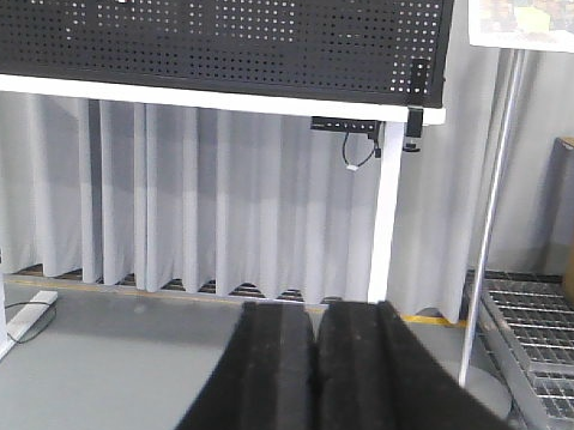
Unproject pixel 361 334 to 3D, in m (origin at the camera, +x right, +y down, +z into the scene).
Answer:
(0.013, 0.021, 0.105)

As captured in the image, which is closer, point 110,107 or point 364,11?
point 364,11

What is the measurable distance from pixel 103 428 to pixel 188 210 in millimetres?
749

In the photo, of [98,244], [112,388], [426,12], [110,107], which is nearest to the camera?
[426,12]

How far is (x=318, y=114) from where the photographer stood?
45.32 inches

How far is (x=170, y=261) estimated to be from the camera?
210.8cm

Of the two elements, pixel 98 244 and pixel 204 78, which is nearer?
pixel 204 78

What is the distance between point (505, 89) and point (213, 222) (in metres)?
1.04

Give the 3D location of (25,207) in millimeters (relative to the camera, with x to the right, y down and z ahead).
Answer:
(-899, -27, 2113)

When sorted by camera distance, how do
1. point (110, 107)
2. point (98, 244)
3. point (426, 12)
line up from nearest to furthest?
point (426, 12)
point (110, 107)
point (98, 244)

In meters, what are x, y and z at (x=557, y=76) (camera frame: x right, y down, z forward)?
(0.869, -0.447, 1.864)

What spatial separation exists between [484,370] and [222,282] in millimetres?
891

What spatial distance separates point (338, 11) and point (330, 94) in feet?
0.52

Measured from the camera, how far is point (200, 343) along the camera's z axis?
183.3cm

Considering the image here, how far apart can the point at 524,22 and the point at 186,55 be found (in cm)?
73.6

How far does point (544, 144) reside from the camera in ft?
6.39

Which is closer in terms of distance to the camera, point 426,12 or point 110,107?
point 426,12

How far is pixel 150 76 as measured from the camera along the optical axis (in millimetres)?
1178

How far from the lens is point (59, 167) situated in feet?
6.65

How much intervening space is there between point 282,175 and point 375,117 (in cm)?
82.4

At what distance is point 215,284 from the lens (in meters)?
2.14

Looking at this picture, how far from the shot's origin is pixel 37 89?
118.7 centimetres

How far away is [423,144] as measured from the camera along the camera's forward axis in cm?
185.4
